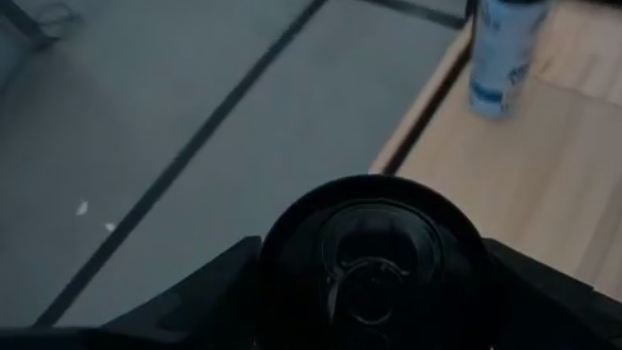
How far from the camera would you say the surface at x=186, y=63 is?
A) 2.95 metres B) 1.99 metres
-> B
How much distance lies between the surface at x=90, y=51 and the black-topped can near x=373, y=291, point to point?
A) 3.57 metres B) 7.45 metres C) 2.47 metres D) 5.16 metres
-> C
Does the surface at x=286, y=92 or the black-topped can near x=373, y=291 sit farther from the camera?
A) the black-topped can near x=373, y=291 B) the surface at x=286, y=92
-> B
